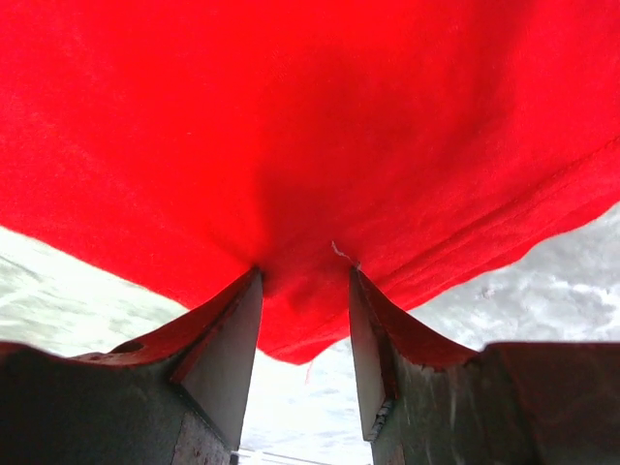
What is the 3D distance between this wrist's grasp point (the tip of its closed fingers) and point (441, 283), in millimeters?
57

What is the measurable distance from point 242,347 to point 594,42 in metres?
0.122

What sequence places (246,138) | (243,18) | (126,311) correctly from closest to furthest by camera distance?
(243,18)
(246,138)
(126,311)

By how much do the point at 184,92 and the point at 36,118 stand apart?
0.134 feet

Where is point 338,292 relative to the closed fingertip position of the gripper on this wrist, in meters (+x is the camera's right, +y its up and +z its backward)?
(0.014, -0.008, -0.013)

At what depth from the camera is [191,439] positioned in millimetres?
72

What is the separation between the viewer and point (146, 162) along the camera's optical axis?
11.3 centimetres

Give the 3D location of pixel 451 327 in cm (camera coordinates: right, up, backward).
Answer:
(6.8, -4.9, -19.3)

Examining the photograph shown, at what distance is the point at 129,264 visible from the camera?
0.143 metres

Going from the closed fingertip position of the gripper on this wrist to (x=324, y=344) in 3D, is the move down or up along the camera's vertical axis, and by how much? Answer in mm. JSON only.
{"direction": "down", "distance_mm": 40}

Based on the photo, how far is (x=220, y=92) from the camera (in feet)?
0.318

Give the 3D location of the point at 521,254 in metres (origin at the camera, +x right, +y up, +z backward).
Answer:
(0.080, -0.009, -0.148)

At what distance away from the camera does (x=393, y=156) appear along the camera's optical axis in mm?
114

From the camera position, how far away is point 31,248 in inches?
5.24

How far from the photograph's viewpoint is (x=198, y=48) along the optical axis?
3.46 inches

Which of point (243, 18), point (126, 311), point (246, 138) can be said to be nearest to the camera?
point (243, 18)

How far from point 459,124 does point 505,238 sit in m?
0.053

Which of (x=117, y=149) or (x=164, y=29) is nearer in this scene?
(x=164, y=29)

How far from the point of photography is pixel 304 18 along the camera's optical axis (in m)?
0.084

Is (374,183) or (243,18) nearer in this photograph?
(243,18)

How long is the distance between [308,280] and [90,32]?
0.106 metres

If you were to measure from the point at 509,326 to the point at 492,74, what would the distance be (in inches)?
5.61

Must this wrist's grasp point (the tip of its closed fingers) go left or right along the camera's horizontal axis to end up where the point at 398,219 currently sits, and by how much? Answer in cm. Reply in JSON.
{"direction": "right", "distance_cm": 3.3}

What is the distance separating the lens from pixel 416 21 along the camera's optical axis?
8.6 centimetres

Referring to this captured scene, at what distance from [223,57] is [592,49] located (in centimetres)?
9.1

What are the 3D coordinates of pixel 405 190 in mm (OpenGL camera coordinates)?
(28, 13, -123)

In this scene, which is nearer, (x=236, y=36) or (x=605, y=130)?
(x=236, y=36)
